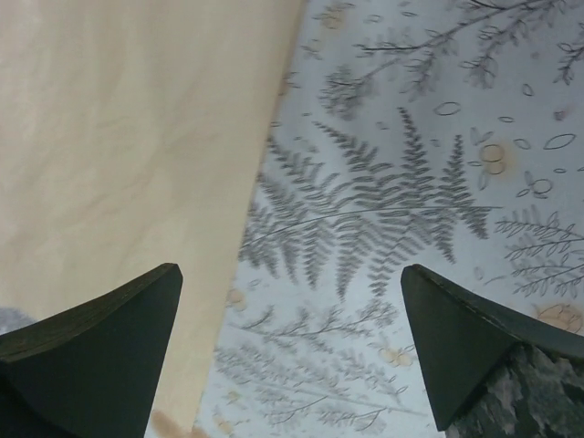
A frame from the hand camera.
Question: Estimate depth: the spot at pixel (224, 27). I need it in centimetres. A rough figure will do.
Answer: 21

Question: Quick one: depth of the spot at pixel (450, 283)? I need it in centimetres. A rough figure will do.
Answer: 12

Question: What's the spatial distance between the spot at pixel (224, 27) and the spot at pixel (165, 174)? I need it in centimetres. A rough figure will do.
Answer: 10

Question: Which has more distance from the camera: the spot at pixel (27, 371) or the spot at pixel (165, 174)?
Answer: spot at pixel (165, 174)

